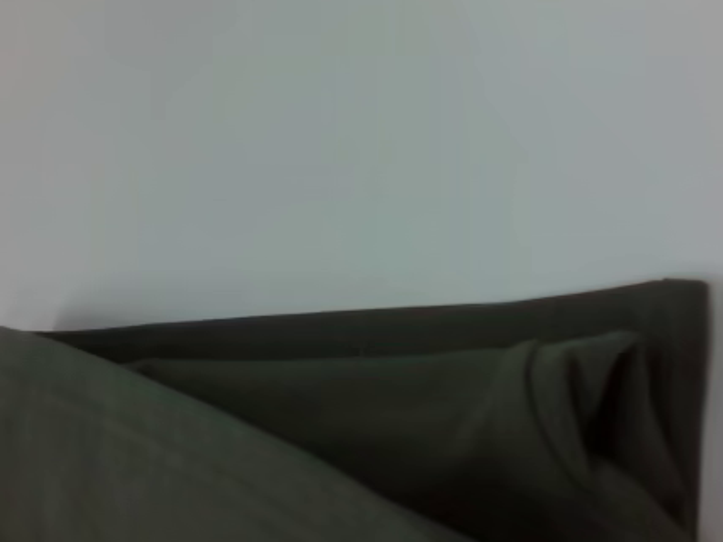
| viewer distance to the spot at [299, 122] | 334 millimeters |
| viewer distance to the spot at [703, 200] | 259 millimeters |
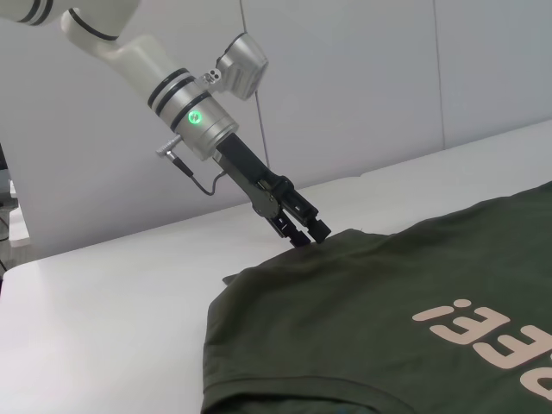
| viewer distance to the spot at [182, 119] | 568 millimeters |
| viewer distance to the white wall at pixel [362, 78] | 970 millimeters |
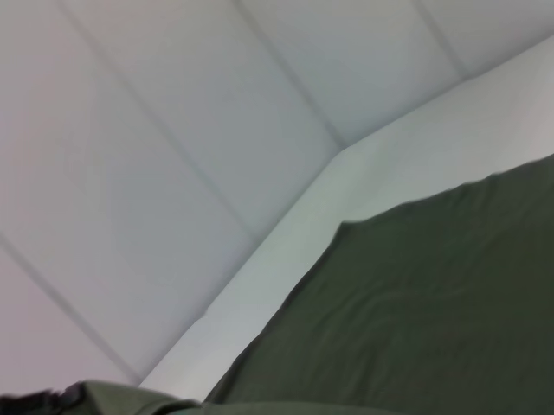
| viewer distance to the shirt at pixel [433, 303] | 488 millimeters |
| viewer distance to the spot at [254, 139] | 1236 millimeters |
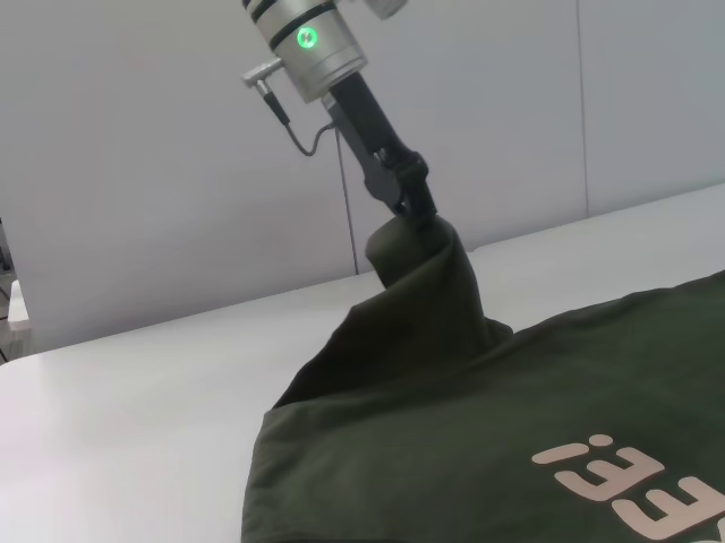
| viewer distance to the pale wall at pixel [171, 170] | 818 millimeters |
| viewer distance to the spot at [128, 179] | 802 millimeters |
